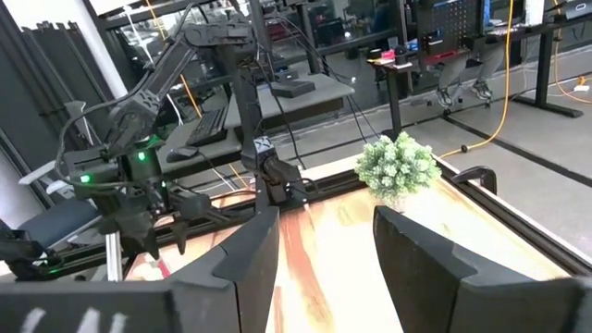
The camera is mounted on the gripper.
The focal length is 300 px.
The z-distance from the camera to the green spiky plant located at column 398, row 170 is 537 millimeters.
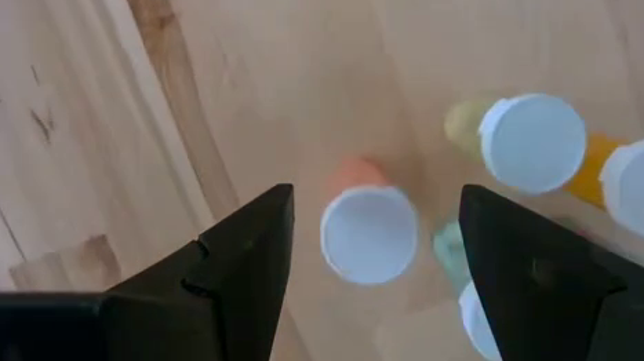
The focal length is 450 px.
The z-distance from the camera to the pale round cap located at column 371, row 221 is 119 millimeters.
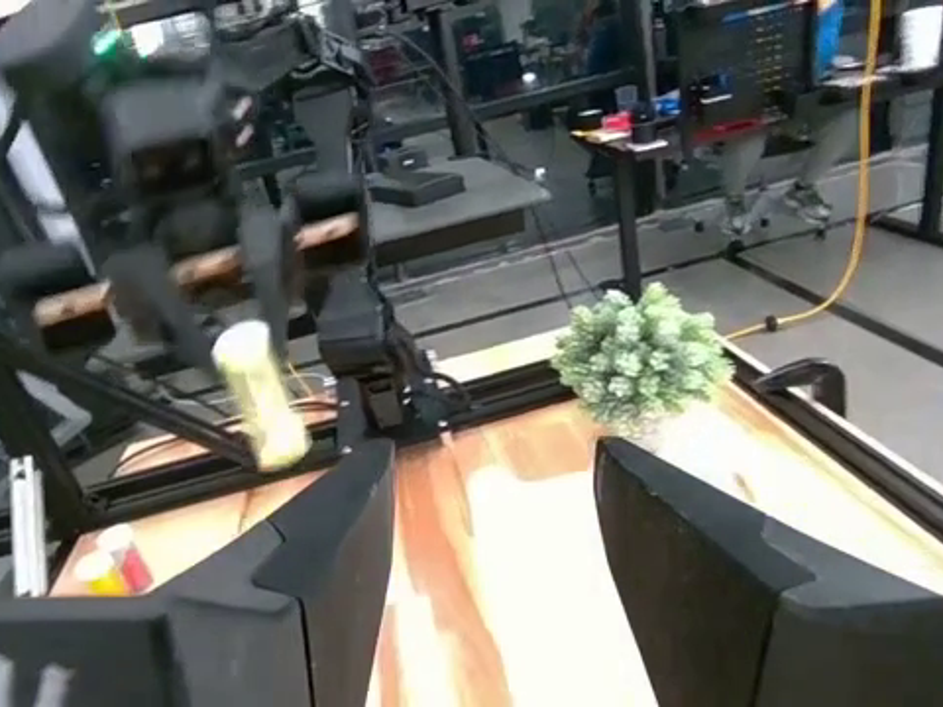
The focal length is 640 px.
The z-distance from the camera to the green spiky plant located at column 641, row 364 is 540 millimeters.
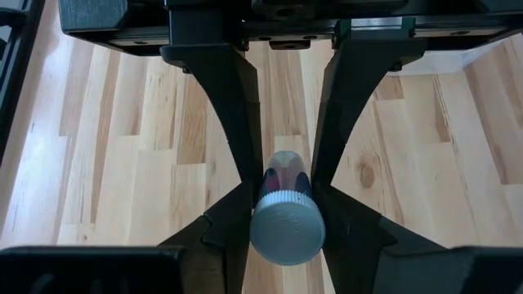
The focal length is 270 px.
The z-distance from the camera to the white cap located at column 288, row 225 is 87 millimeters.
